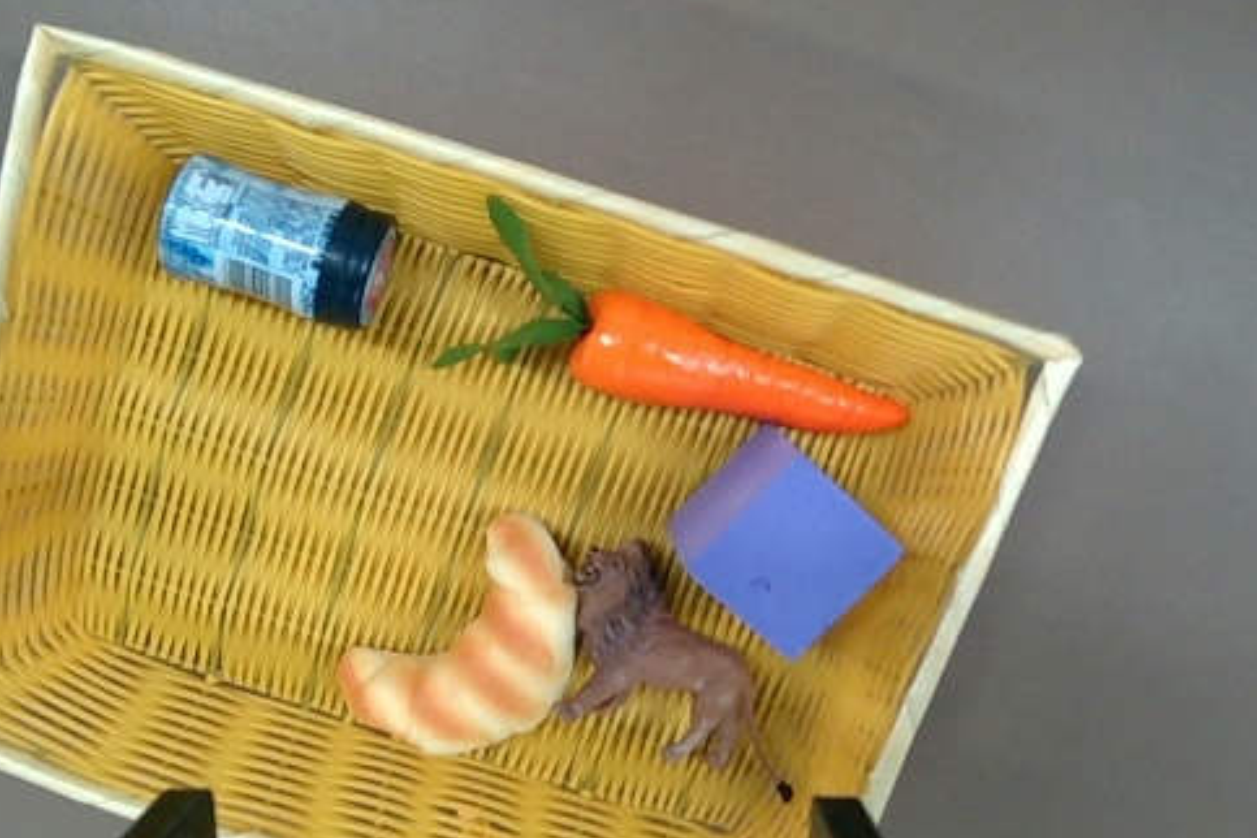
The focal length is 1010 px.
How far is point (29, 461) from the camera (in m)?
0.40
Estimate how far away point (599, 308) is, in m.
0.39
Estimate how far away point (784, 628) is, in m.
0.39
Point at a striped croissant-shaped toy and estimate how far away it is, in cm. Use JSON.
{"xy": [482, 693], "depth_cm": 41.7}
